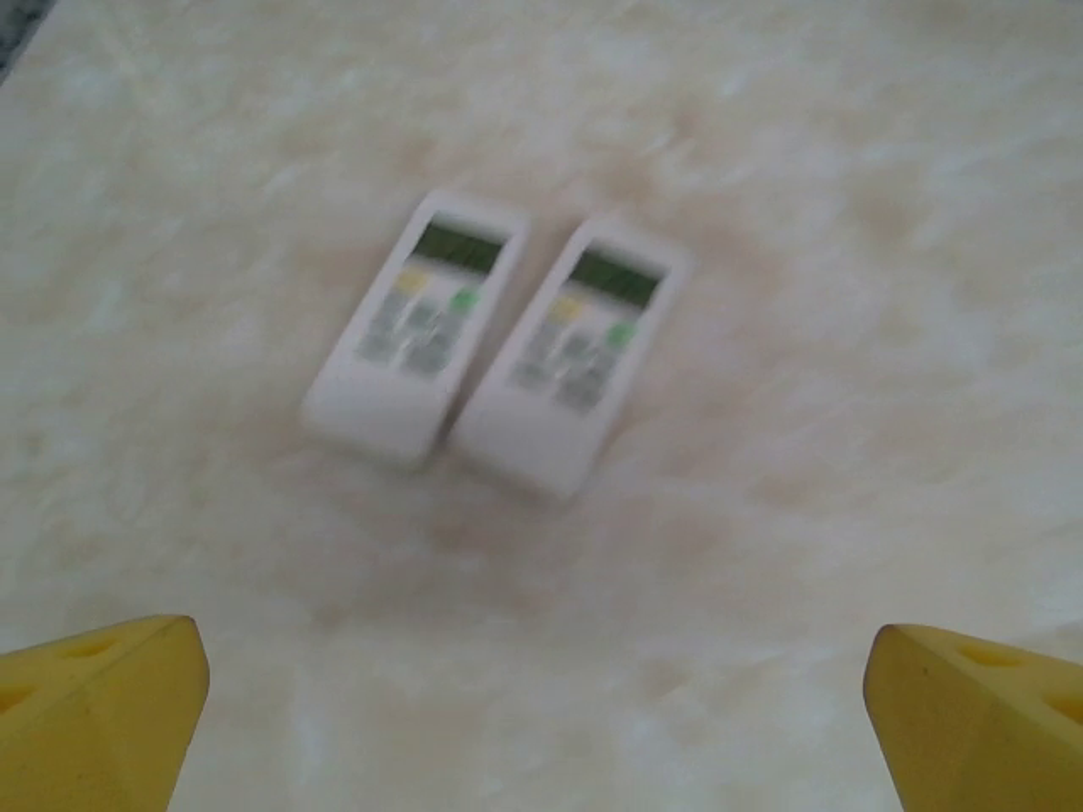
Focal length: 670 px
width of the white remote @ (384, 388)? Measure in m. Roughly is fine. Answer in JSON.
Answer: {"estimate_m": 0.06}
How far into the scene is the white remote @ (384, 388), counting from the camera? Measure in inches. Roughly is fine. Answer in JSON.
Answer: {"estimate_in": 11}
